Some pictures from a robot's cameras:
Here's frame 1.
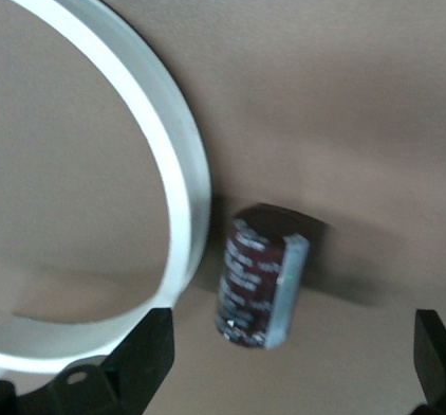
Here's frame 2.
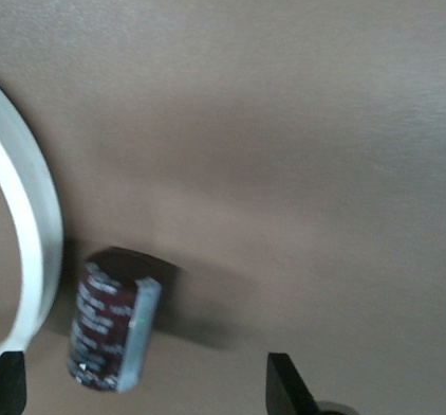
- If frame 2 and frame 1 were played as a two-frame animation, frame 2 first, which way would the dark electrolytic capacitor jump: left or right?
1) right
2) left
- 1
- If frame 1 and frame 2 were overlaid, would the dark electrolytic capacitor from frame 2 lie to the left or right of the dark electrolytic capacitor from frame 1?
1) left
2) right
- 1
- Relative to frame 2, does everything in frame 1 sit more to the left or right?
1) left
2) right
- 2
